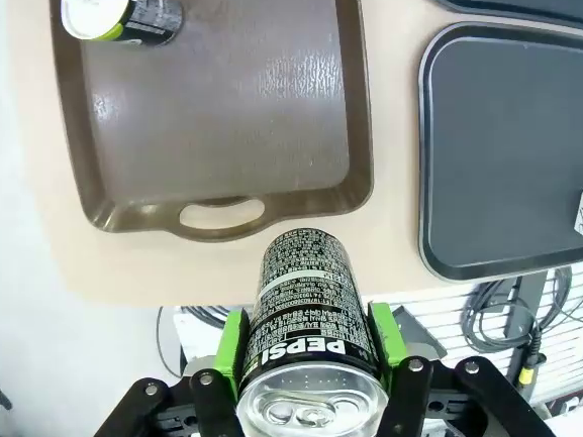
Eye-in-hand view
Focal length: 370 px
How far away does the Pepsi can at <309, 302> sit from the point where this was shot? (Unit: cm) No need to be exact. about 13cm
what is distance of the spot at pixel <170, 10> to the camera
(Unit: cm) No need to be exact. about 25cm
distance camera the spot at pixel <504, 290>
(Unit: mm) about 545mm
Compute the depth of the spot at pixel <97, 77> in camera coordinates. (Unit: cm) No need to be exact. about 30cm
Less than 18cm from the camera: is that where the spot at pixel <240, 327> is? yes
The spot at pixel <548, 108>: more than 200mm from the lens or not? yes
